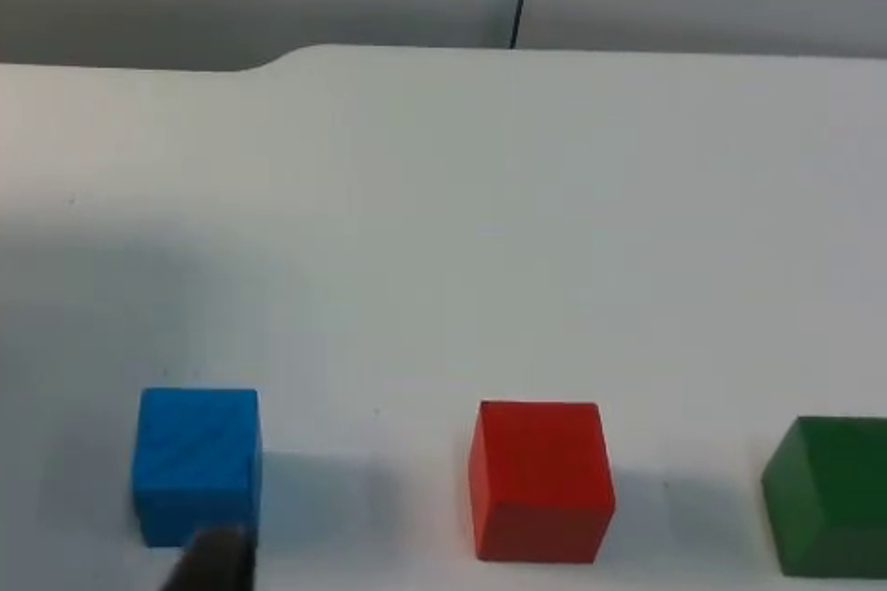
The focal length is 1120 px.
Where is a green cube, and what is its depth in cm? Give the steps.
Position in the image: (838, 494)
Opposite edges: (823, 417), (823, 577)
Size in pixels = 577 - 417 = 160 px
True size ~ 6.3 cm
Distance from the camera = focal length * true size / size in pixels = 1120 * 6.3 / 160 = 44.1 cm
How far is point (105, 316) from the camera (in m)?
0.536
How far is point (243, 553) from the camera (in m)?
0.108
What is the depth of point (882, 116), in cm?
62.8
